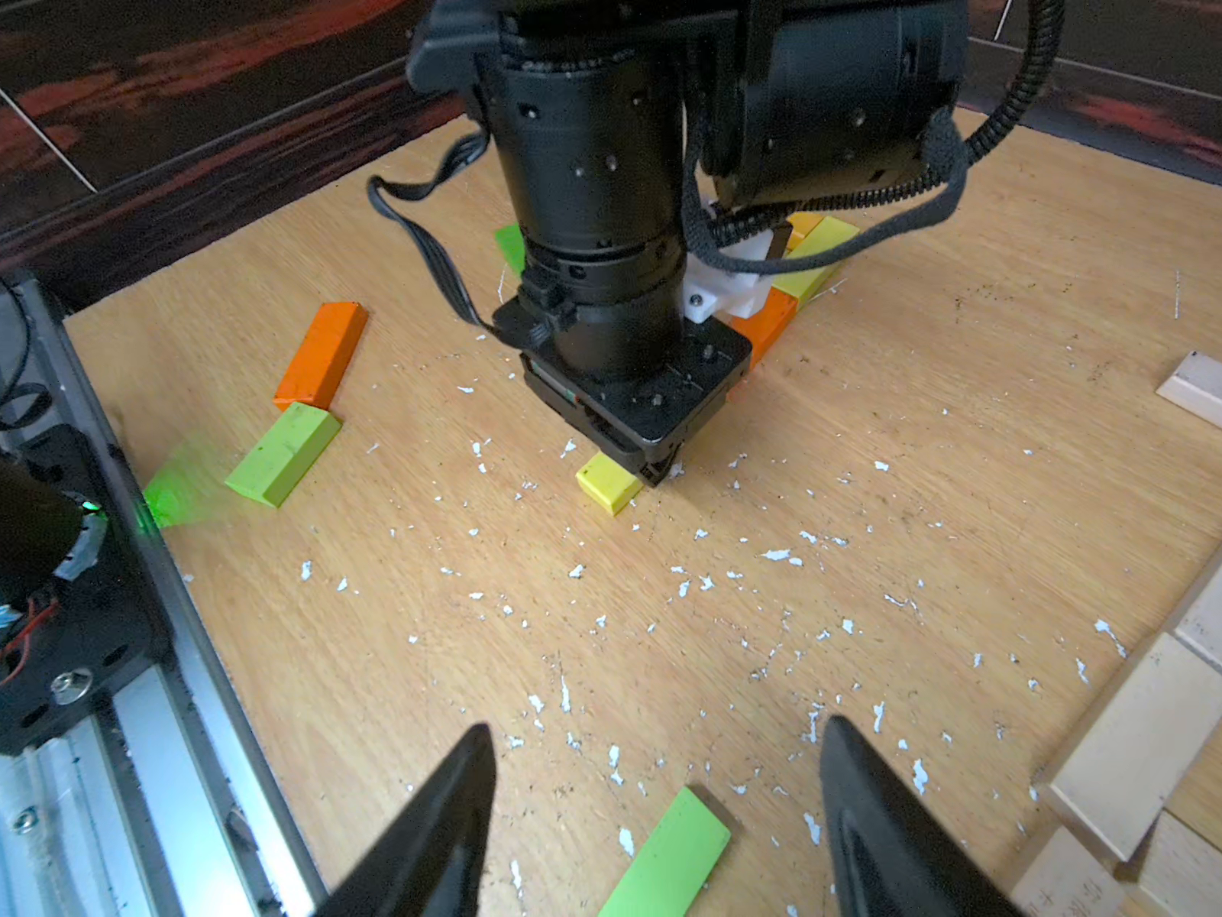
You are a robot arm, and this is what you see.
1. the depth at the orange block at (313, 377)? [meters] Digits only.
0.34
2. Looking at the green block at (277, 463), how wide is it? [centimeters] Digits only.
3
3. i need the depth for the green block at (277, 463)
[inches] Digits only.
12
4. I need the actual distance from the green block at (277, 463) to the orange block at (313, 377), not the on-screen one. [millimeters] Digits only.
64
